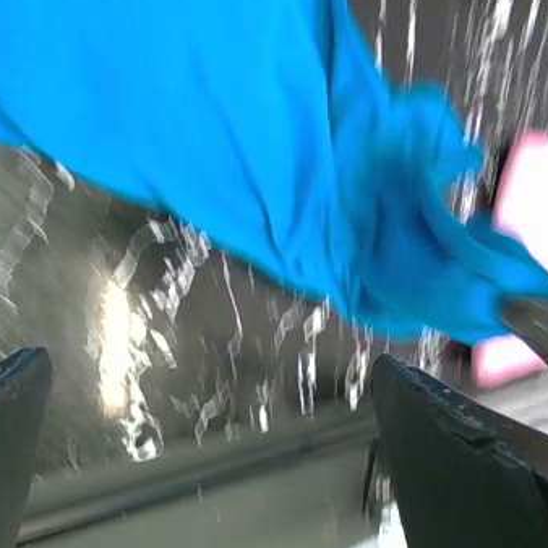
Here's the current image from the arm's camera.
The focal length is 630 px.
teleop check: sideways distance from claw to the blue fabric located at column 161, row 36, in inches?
1.3 inches left

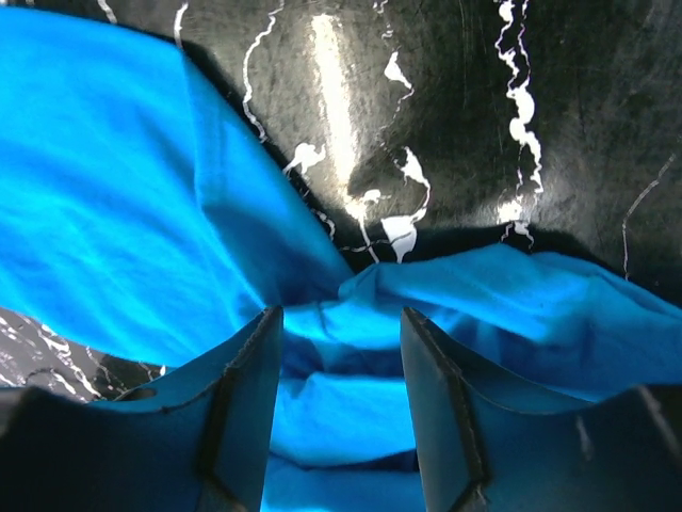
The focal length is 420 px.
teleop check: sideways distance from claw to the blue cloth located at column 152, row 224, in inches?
3.7 inches left

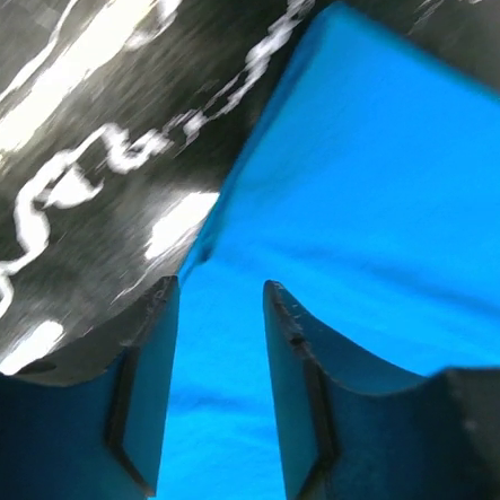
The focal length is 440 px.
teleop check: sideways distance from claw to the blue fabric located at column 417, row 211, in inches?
3.5 inches right

